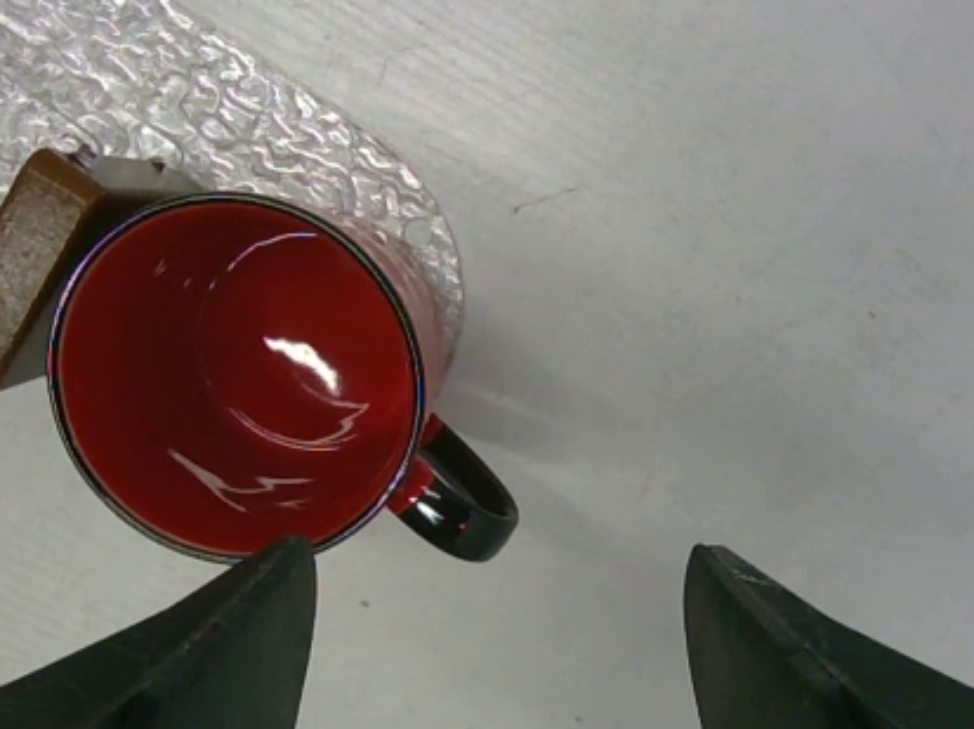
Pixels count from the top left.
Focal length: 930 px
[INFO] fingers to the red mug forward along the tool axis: 129 mm
